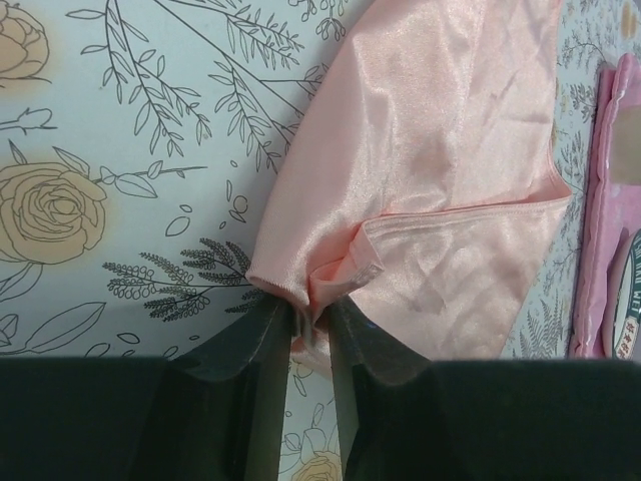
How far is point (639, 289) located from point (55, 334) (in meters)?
0.743

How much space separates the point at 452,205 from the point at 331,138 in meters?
0.106

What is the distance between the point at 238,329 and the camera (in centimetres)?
9.6

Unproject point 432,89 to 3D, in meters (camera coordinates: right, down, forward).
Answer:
(0.056, -0.072, 0.182)

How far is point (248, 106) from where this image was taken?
13.4cm

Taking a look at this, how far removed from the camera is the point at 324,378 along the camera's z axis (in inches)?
6.83

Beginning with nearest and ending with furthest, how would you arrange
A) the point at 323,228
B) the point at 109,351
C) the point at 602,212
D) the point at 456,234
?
the point at 109,351 → the point at 323,228 → the point at 456,234 → the point at 602,212

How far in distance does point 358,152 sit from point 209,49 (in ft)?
0.203

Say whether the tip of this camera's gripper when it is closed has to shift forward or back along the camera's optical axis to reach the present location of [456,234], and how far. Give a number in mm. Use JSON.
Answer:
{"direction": "forward", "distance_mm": 73}

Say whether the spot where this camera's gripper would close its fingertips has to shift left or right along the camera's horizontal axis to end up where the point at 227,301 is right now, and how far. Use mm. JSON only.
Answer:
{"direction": "left", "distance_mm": 28}

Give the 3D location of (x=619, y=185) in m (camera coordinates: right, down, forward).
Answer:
(0.365, -0.069, 0.461)

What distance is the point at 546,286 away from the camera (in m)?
0.359

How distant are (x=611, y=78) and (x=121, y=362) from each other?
51.4 centimetres

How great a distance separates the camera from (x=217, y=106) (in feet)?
0.413

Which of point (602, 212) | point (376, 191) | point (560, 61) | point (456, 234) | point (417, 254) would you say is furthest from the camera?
point (602, 212)

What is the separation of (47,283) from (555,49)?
35.9cm

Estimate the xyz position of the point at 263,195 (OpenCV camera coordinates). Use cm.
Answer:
(-1.8, -1.7, 14.2)

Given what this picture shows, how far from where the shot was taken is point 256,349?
0.084 meters

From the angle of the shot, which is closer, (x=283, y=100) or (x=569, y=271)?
(x=283, y=100)

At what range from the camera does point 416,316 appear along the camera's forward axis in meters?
0.207

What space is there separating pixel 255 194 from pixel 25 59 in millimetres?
72

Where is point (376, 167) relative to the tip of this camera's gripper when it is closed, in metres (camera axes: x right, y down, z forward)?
(0.027, -0.049, 0.011)

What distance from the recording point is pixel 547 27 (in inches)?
11.19

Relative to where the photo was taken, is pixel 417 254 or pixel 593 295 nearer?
pixel 417 254

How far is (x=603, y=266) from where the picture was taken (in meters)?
0.430

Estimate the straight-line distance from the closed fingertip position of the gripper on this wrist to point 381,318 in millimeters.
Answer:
54
